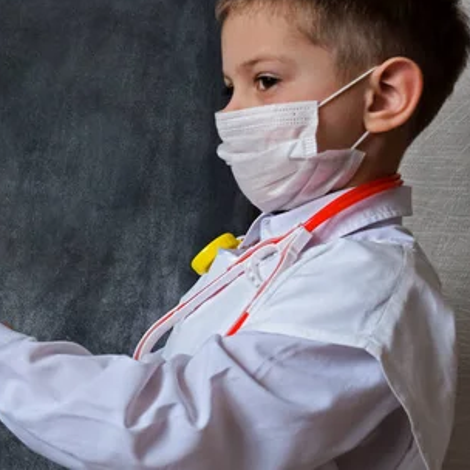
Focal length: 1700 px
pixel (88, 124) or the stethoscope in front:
the stethoscope
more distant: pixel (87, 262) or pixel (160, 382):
pixel (87, 262)
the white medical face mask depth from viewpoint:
46.8 inches
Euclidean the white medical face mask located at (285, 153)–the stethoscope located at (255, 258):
3.0 inches
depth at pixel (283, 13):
47.2 inches
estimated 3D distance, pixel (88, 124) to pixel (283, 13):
14.4 inches
